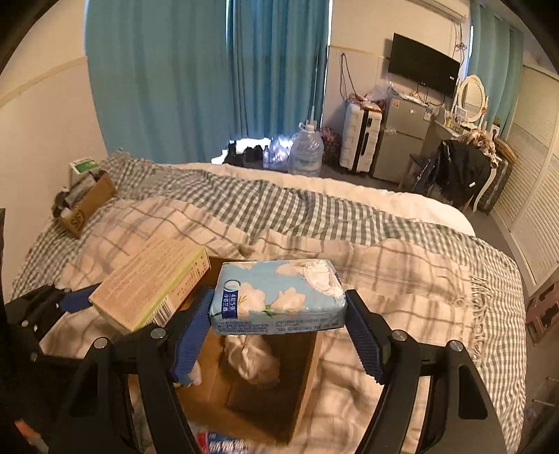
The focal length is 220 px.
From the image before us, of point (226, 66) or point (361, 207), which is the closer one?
point (361, 207)

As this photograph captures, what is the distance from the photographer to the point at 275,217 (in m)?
0.448

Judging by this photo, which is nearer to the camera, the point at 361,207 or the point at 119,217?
the point at 119,217

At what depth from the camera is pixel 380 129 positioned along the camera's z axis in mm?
1570

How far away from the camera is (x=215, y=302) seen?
0.344 ft

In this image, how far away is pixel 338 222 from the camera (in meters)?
0.428

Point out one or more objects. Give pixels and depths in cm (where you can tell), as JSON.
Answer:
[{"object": "green-checked cover", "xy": [280, 206], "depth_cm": 47.4}, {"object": "bed", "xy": [402, 224], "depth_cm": 41.1}, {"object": "smaller cardboard box", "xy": [87, 206]}]

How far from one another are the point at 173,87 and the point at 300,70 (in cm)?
122.2

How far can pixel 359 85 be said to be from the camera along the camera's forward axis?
5.224 ft

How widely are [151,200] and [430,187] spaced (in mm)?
1438

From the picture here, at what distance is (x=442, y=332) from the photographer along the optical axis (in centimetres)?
24.9

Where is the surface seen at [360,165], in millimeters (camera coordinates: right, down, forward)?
(744, -645, 1807)

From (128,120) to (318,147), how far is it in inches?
53.98

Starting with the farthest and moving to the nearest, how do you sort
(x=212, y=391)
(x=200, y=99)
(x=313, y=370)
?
(x=200, y=99)
(x=212, y=391)
(x=313, y=370)

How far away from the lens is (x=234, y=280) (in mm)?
119

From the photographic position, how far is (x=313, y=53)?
146.2cm

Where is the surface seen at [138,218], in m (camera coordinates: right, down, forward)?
(-0.287, -0.035, 0.373)

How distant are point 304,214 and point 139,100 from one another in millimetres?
1140
